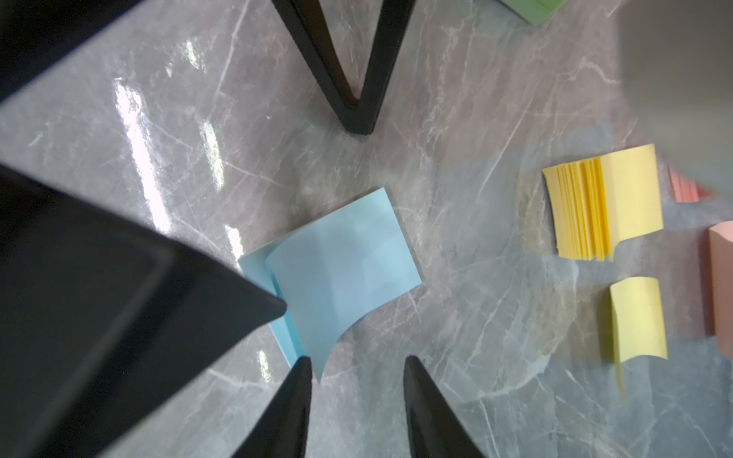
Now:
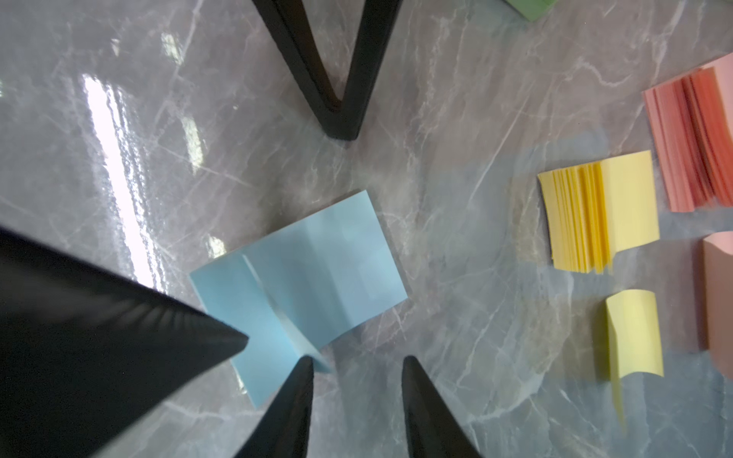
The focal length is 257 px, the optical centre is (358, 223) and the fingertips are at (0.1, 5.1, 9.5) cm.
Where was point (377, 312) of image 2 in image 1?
[394, 296]
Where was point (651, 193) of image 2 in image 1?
[655, 185]
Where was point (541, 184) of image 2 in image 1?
[546, 178]
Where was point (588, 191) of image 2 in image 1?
[589, 185]
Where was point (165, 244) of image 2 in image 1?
[212, 237]
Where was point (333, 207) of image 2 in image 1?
[354, 203]
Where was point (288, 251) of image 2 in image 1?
[313, 243]
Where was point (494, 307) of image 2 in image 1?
[502, 293]
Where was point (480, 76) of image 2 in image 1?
[487, 79]
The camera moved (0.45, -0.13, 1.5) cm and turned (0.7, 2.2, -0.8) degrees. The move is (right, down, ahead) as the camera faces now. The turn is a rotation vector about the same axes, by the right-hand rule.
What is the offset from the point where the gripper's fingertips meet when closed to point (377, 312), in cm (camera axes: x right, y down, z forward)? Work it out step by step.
Match in image 1: (394, 296)
Lens distortion: small
Without the rotation = (394, 296) rotated by (-0.7, -2.2, 0.8) degrees = (383, 299)
Shift in y = 299 - 312 = -13 px
Pixels from centre = 299 - 223 = 76 px
Depth = (focal length × move down - pixels from centre × move ahead) / shift = (257 × (-0.13) - 76 × 1.5) / (-13) = (-33.41 - 114) / (-13) = -147.41 / (-13) = 11.3 cm
Right of the camera ≈ 0.8 cm
Down from the camera ≈ 3.6 cm
From the fingertips = (right, down, depth) - fingertips = (0.8, 3.6, 11.3) - (0.1, 5.1, 9.5) = (0.7, -1.5, 1.8) cm
If I closed now, would that point be between the fingertips? no
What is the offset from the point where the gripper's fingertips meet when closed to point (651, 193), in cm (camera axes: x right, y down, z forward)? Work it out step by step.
Match in image 1: (655, 185)
Lens distortion: small
Without the rotation = (655, 185) rotated by (-0.7, -2.2, 0.8) degrees = (633, 194)
Shift in x = 633 - 651 = -18 px
Pixels from centre = 633 - 358 = 275 px
Depth = (focal length × move right - pixels from centre × move ahead) / shift = (257 × 0.45 - 275 × 1.5) / (-18) = (115.65 - 412.5) / (-18) = -296.85 / (-18) = 16.5 cm
Right of the camera ≈ 18.9 cm
Down from the camera ≈ -1.8 cm
From the fingertips = (right, down, depth) - fingertips = (18.9, -1.8, 16.5) - (0.1, 5.1, 9.5) = (18.8, -6.9, 7.0) cm
If I closed now, would that point be between the fingertips? no
